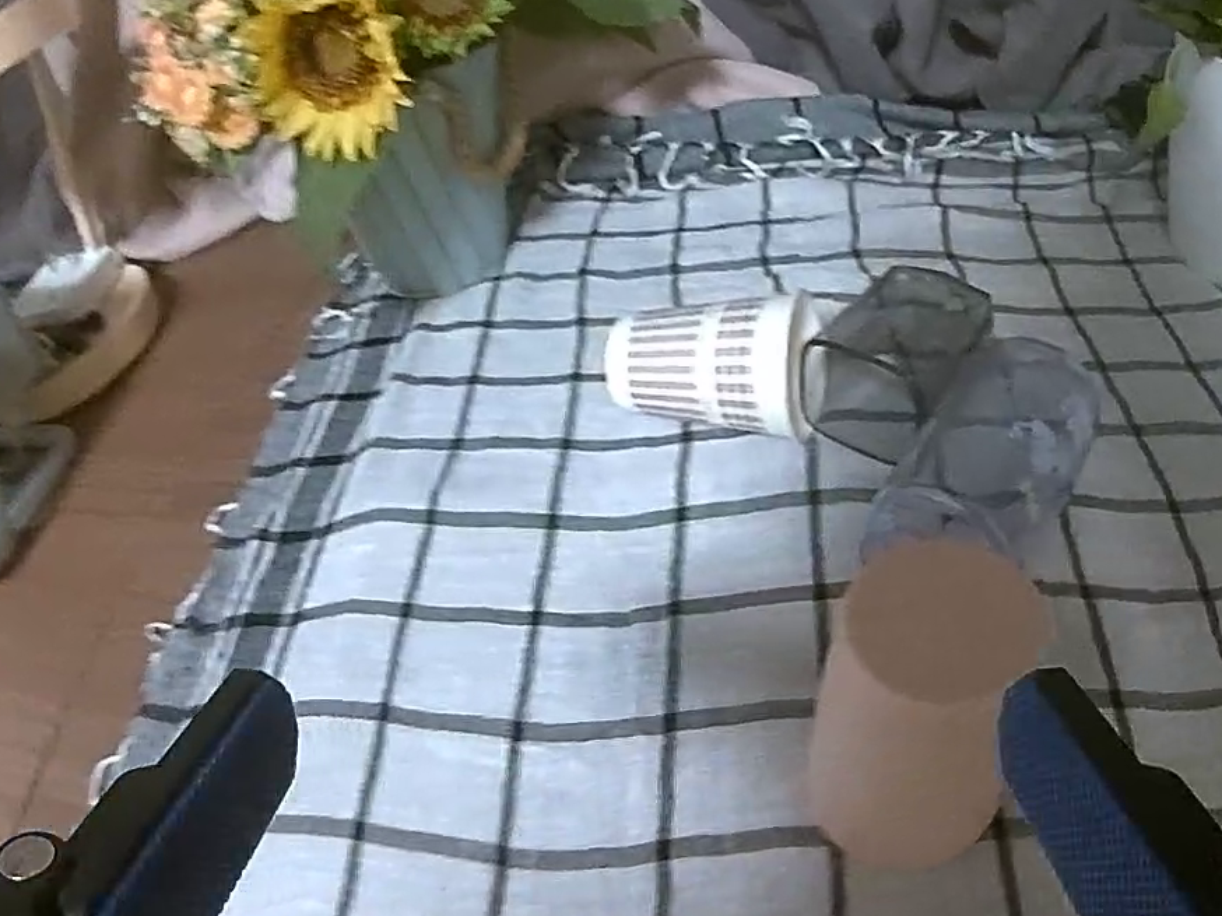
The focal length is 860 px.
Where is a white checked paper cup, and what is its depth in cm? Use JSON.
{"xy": [713, 365], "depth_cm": 39.3}
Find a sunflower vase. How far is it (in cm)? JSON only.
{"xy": [420, 155], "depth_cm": 48.1}
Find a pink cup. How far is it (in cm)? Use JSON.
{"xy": [923, 715], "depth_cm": 20.3}
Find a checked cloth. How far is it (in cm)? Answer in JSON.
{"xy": [587, 575], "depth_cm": 37.6}
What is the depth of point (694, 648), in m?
0.342
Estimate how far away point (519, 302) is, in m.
0.541
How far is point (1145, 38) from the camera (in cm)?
56.1
